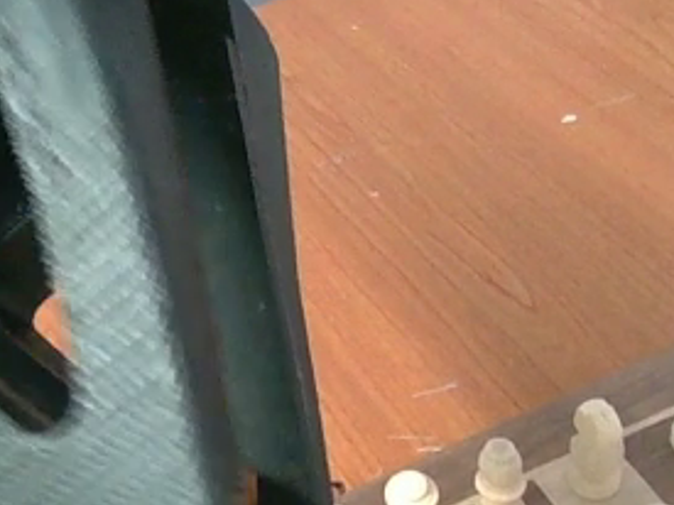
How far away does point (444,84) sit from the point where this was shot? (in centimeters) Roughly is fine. Depth: 56 centimeters.
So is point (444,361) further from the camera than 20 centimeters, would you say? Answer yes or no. yes
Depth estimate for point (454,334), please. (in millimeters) 422 millimeters.
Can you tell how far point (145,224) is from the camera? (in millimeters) I'd say 76 millimeters.
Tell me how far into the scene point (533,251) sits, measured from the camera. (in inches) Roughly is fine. Looks like 18 inches.
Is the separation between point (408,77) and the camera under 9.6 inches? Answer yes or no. no
